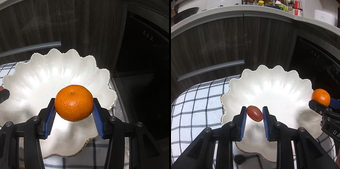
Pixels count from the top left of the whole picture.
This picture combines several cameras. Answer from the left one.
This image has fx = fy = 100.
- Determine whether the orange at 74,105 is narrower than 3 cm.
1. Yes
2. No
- 2
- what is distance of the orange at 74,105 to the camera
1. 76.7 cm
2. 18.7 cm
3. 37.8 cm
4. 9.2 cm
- 4
